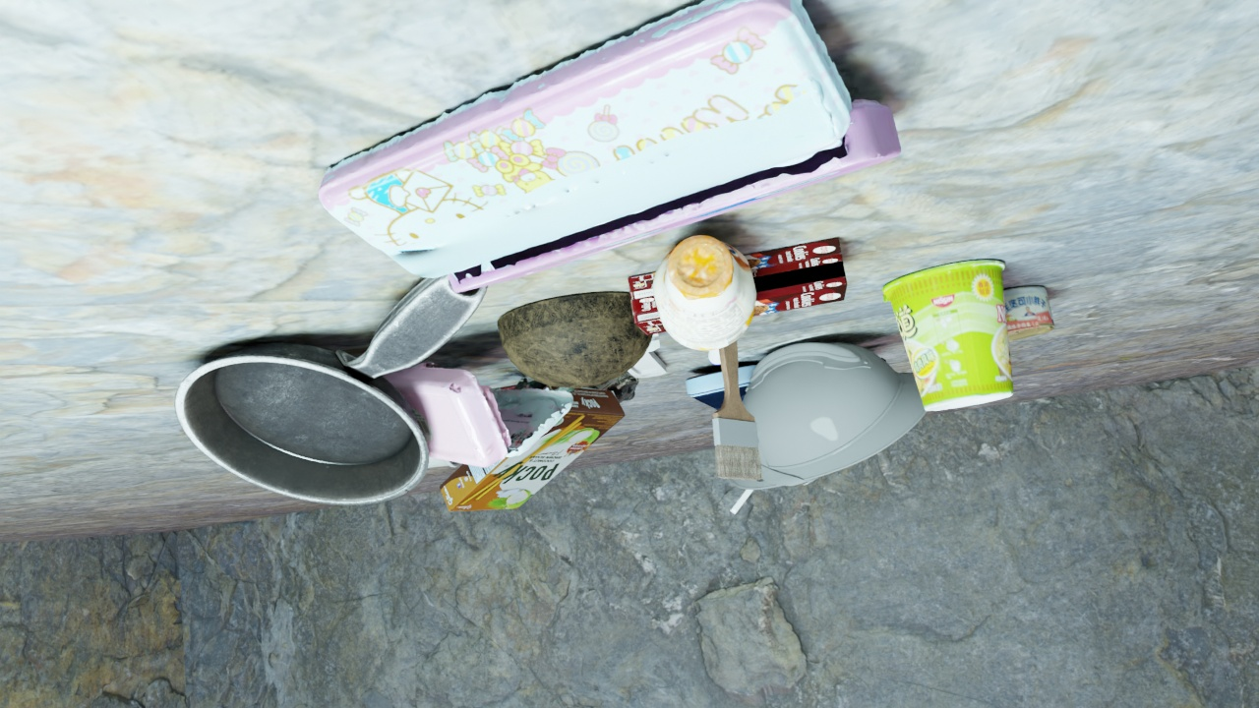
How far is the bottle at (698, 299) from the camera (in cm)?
53.8
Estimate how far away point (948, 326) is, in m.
0.69
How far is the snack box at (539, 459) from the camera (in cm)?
94.9
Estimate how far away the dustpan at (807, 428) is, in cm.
115.5
